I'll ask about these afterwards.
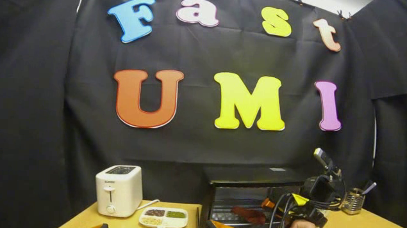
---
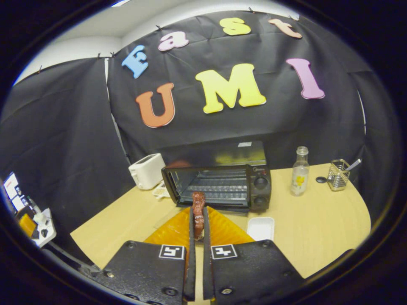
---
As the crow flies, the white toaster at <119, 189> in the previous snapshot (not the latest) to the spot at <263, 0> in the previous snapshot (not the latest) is 54.4 inches.
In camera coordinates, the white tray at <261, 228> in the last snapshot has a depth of 10.9 inches.
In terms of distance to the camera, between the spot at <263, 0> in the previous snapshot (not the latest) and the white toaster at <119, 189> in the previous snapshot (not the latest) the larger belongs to the spot at <263, 0> in the previous snapshot (not the latest).
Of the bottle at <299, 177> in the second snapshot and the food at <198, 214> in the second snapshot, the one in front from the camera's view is the food.
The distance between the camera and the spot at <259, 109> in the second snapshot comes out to 25.9 inches.
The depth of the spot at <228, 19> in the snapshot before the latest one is 40.1 inches.
